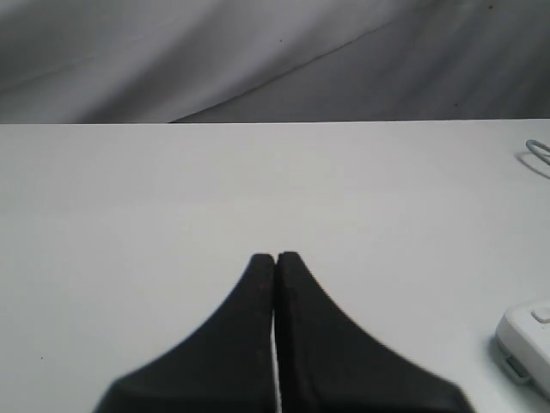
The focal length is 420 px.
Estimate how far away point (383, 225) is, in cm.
45.4
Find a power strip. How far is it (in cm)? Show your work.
Pixel: (526, 337)
Endpoints: (522, 305), (522, 384)
Size in the image = 384 - 305 = 79 px
Physical size ~ 5.4 cm
Depth = focal length * physical size / size in the image = 420 * 5.4 / 79 = 28.7 cm
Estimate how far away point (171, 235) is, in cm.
42.9
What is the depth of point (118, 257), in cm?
39.9
